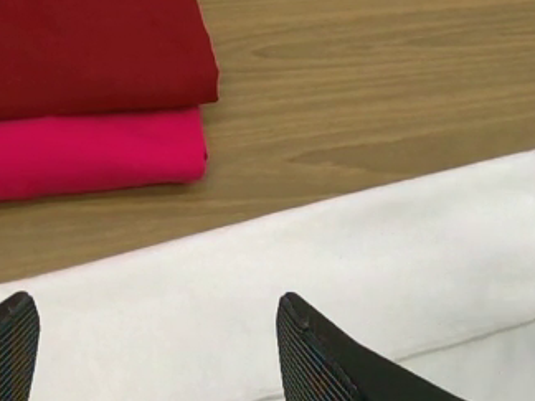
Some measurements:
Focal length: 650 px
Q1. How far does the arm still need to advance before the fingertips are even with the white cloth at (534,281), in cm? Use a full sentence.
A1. The forward offset of the white cloth at (534,281) from the gripper's fingertips along the approach axis is 13.9 cm.

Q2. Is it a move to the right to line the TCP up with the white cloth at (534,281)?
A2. Yes.

